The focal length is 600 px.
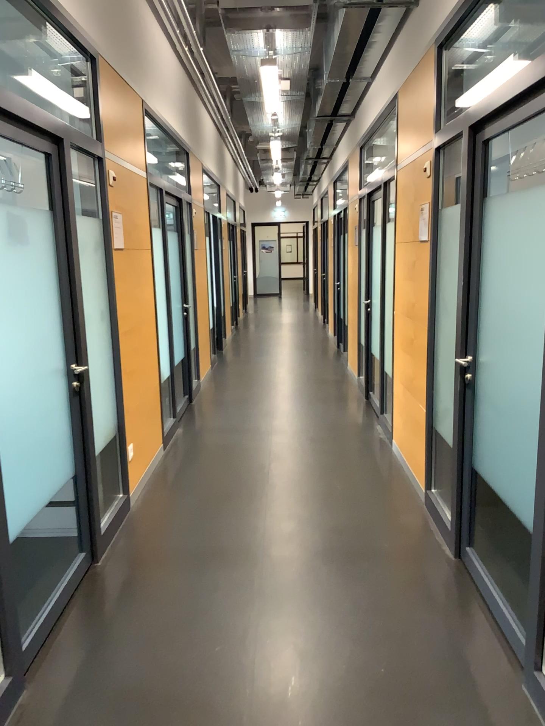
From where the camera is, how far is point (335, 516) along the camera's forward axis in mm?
3516

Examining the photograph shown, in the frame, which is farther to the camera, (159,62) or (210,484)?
(159,62)

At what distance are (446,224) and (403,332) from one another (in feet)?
4.73

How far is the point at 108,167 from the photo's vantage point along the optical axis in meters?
3.40

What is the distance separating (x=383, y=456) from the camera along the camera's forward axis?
448 centimetres

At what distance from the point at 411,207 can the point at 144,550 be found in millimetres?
2581

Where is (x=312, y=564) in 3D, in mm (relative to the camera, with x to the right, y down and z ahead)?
(202, 1035, 2986)

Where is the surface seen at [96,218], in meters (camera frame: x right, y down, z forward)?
(-0.95, -0.75, 3.30)

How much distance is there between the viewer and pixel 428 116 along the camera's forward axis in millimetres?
3498

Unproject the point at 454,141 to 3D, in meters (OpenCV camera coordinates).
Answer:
(0.83, -0.97, 2.74)

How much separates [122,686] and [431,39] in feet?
11.7

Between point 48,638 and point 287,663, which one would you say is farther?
point 48,638

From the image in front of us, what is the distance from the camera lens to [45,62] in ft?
12.5

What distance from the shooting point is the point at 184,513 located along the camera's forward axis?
3604 mm

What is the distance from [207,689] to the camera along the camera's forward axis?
7.07 ft

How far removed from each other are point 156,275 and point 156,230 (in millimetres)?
354

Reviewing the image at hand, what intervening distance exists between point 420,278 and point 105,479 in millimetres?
2328

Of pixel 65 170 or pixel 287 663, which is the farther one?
pixel 65 170

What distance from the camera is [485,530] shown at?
3334mm

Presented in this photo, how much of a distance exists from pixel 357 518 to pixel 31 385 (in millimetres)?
1977

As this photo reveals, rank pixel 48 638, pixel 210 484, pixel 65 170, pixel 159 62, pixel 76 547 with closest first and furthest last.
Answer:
pixel 48 638 → pixel 65 170 → pixel 76 547 → pixel 210 484 → pixel 159 62

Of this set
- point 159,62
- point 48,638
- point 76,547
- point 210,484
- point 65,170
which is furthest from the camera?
point 159,62

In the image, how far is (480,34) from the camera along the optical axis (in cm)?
362
